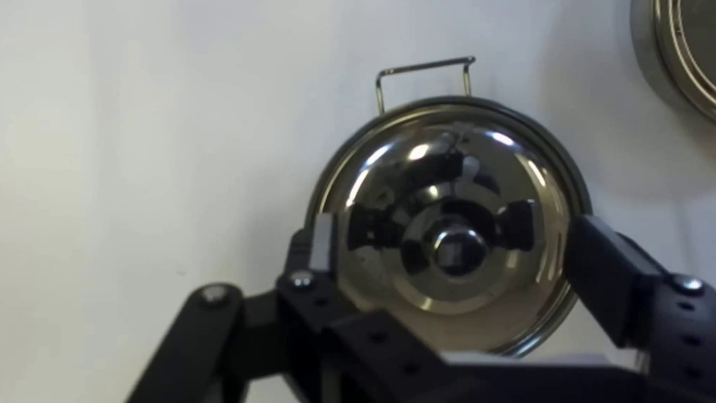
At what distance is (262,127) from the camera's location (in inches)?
8.15

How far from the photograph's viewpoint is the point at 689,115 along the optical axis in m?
0.206

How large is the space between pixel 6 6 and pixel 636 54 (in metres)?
0.244

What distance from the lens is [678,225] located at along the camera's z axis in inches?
8.46

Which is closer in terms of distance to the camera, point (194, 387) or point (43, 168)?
point (194, 387)

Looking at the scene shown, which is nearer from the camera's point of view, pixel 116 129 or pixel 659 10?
pixel 659 10

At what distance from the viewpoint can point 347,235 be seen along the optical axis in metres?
0.174

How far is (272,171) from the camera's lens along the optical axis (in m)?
0.210

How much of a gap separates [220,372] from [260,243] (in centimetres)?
12.5

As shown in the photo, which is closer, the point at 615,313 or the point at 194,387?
the point at 194,387

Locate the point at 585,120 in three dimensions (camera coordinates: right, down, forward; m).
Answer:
(0.091, -0.033, 0.206)

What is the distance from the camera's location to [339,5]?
0.650 ft

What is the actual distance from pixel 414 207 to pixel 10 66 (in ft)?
0.552

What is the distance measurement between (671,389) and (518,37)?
0.497 ft

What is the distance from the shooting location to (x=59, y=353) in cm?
22.6

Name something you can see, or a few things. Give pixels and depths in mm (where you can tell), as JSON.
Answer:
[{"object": "round knob", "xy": [458, 251], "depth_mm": 170}, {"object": "wire handle", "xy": [426, 67]}]

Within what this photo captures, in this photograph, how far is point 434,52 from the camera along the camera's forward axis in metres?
0.201

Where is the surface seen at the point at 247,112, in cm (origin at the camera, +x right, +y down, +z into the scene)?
(-4.4, -3.6, 20.6)
